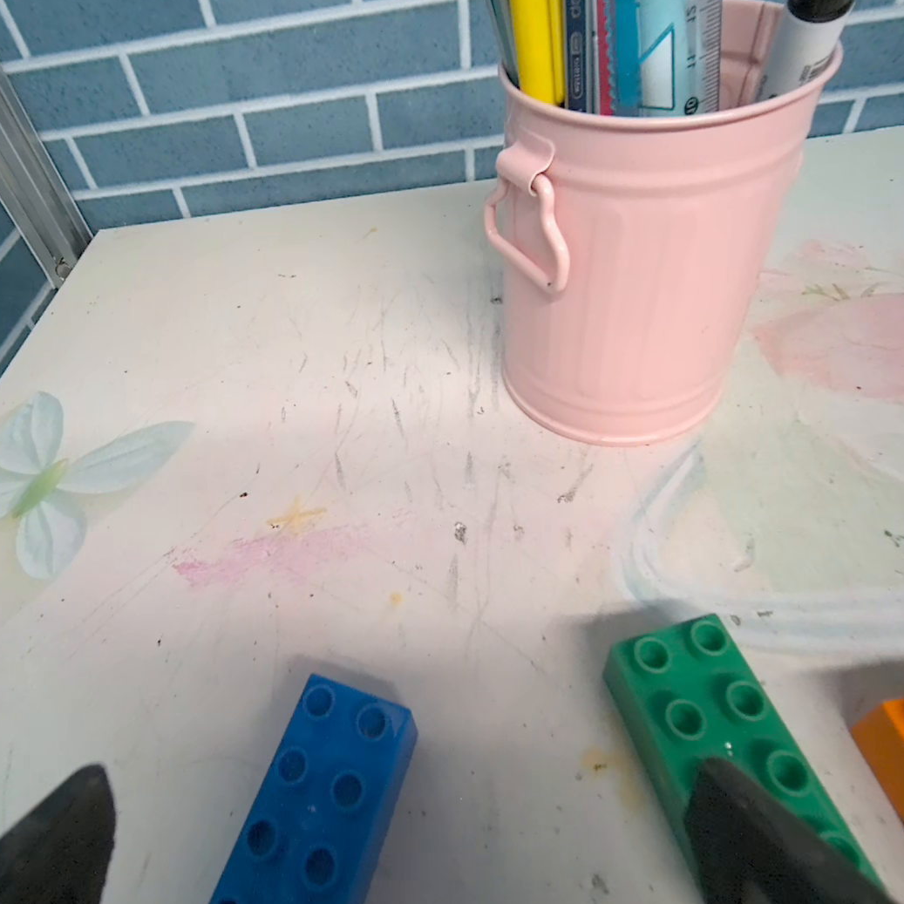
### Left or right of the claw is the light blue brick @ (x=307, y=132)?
left

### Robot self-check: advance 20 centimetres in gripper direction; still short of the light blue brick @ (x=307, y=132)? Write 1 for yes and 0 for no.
1

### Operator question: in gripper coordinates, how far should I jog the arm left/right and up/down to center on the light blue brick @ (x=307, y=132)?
left: 6.6 centimetres; up: 7.9 centimetres

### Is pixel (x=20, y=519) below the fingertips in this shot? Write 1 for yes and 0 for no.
0

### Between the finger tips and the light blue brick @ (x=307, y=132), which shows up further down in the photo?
the finger tips

